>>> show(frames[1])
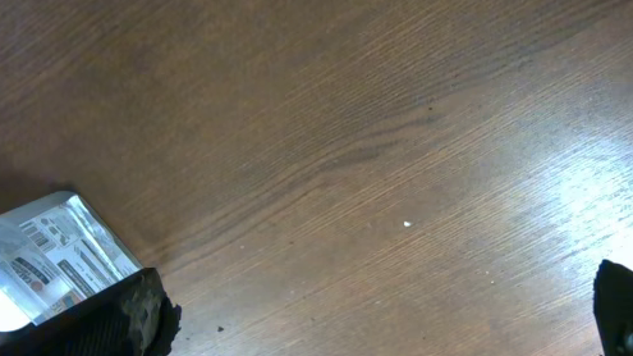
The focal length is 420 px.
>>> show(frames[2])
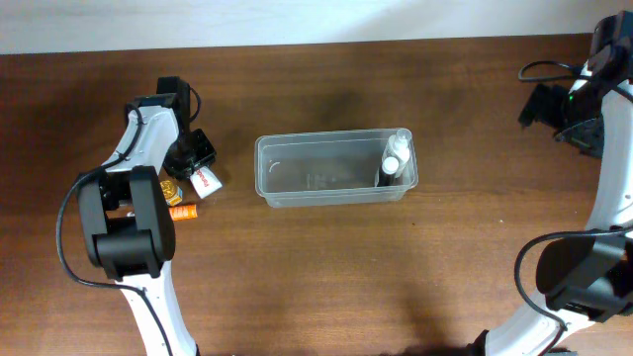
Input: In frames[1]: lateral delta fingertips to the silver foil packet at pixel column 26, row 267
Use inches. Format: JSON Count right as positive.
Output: {"right_in": -8.3}
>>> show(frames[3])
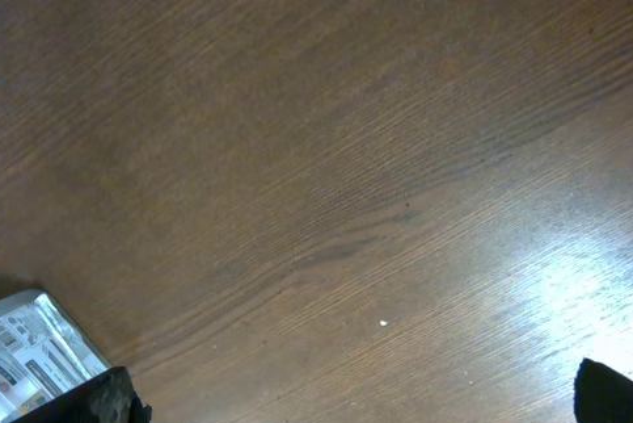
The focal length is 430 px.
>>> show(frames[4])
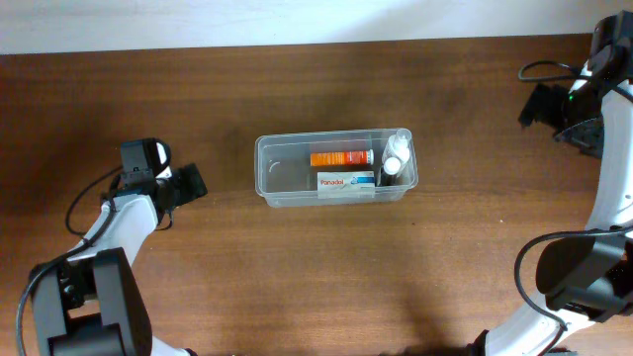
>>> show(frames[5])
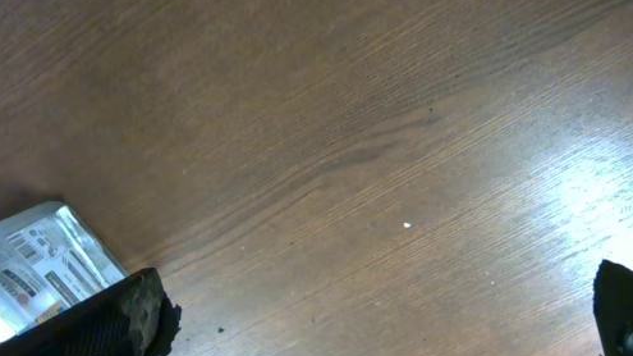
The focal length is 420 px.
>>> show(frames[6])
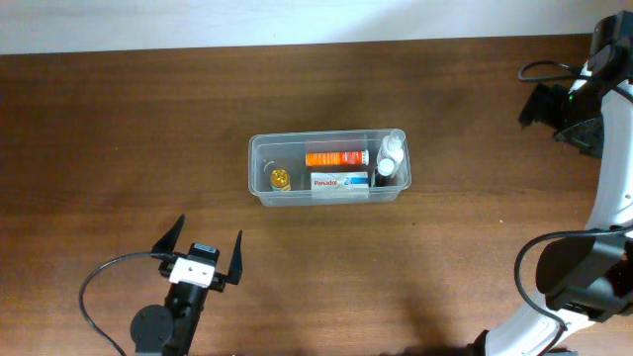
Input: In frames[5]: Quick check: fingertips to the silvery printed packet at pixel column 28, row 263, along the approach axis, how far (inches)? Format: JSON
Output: {"result_in": 5.1}
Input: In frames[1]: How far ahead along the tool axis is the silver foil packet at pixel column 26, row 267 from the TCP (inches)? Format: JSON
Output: {"result_in": 5.0}
